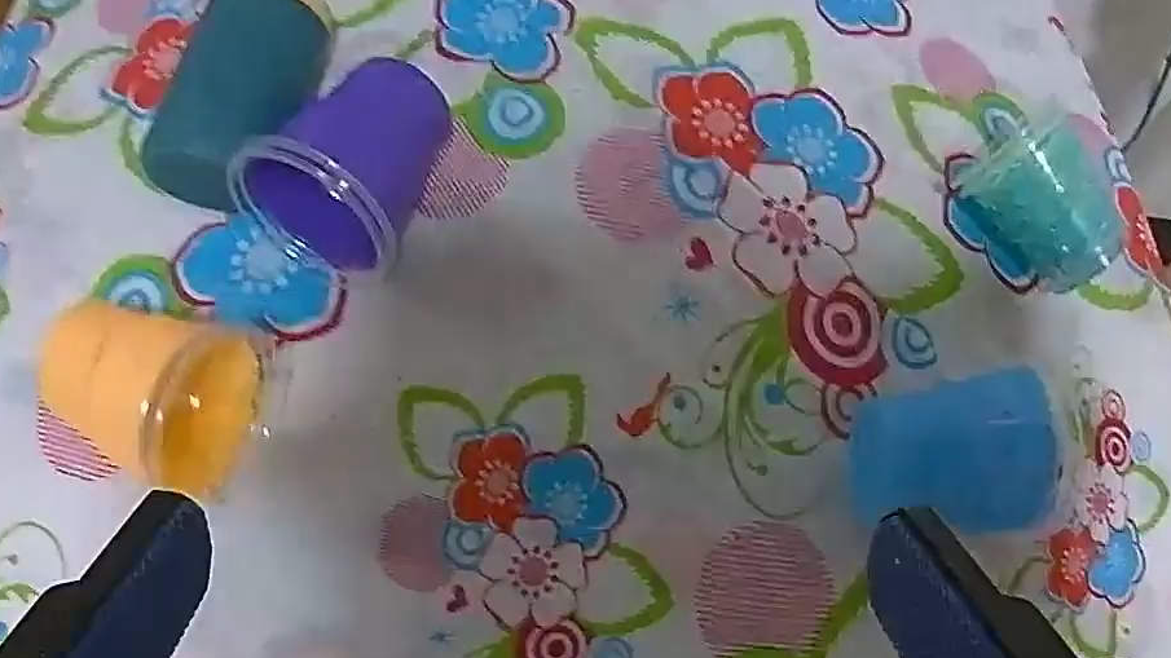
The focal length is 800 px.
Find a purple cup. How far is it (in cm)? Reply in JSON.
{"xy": [342, 177], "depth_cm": 28.6}
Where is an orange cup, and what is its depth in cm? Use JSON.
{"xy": [170, 398], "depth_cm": 25.0}
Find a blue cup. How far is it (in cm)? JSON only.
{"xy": [967, 451], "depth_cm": 25.7}
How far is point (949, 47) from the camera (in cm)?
43.2
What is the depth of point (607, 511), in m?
0.30
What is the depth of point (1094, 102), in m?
0.42
